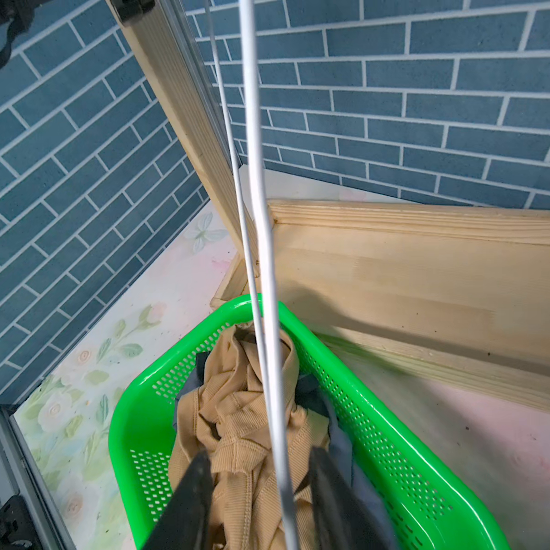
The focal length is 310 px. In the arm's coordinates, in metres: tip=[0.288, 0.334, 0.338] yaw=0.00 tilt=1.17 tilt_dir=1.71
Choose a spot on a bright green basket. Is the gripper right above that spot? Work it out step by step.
Bright green basket: at (438, 514)
Where the gripper would land: (344, 531)
Error right in the picture ~ 0.090 m
Error up in the picture ~ 0.009 m
Picture right, in the arm's axes = (cos(yaw), sin(yaw)) = (cos(0.00), sin(0.00)) = (1.000, 0.000)
Picture up, in the arm's axes = (-sin(yaw), cos(yaw)) = (0.000, 1.000)
Move = error right * picture right + error up * picture up = 0.090 * (1.000, 0.000) + 0.009 * (0.000, 1.000) = (0.090, 0.009) m
New position = tip + move = (0.288, 0.334) + (0.090, 0.009) = (0.378, 0.343) m
Length of the move = sqrt(0.090**2 + 0.009**2) = 0.090 m
Lined up (within 0.02 m)? 0.090 >= 0.02, so no
